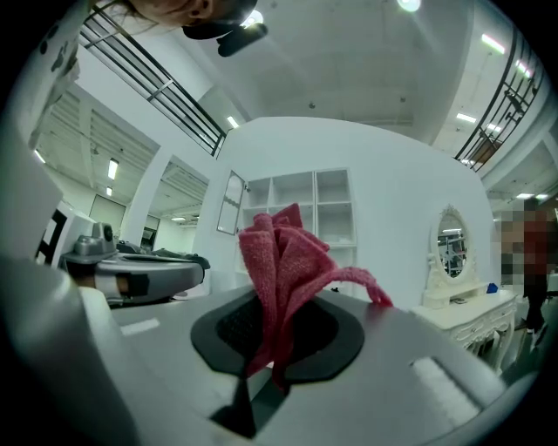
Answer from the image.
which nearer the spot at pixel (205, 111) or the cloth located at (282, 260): the cloth located at (282, 260)
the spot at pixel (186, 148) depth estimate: 1.70m
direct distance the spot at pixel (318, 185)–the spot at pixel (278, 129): 1.32m
